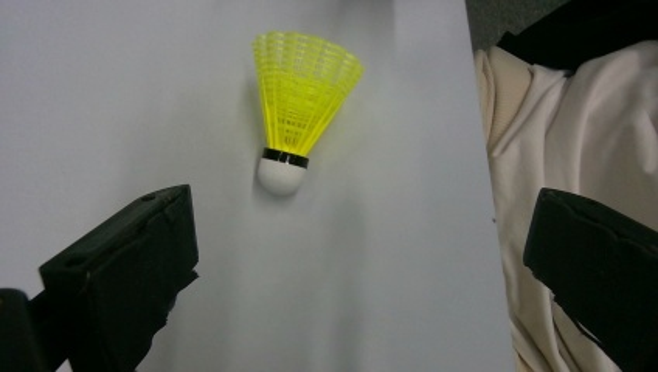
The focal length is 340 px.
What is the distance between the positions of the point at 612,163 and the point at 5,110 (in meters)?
0.392

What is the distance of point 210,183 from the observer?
20.3cm

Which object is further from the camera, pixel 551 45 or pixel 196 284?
pixel 551 45

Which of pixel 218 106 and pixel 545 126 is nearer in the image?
pixel 218 106

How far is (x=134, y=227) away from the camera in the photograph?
0.068 m

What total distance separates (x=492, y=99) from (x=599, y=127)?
78mm

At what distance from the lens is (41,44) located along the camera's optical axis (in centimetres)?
22.0

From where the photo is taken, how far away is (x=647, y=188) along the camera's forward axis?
0.689 ft

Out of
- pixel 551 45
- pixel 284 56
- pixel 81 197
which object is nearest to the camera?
pixel 284 56

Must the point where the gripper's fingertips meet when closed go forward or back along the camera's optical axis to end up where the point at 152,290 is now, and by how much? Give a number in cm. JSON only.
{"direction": "back", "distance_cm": 4.3}

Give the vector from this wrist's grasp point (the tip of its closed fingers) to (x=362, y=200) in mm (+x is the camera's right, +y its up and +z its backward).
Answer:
(11, -1, -94)

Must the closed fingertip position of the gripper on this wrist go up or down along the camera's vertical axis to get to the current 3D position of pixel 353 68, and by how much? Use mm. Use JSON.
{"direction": "up", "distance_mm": 72}

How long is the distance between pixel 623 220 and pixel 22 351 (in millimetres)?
107

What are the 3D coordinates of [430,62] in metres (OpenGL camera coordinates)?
(0.072, 0.088, -0.240)

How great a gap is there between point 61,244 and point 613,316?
238 millimetres

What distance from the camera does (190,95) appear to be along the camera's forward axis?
218mm

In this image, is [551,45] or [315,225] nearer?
[315,225]

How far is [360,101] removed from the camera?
0.743 feet

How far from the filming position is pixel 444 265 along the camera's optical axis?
7.87 inches

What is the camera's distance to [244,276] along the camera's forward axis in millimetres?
189

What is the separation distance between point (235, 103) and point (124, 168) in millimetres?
77

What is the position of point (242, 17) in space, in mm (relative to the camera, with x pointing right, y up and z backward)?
(-61, 120, -239)

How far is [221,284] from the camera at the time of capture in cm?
18.7

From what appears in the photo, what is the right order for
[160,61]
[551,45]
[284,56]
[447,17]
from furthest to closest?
[551,45] > [447,17] > [160,61] > [284,56]

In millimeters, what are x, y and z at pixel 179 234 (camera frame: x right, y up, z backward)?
(-36, -12, -81)

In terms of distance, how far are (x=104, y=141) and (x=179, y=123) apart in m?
0.045

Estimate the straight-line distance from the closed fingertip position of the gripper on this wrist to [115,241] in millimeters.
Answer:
71
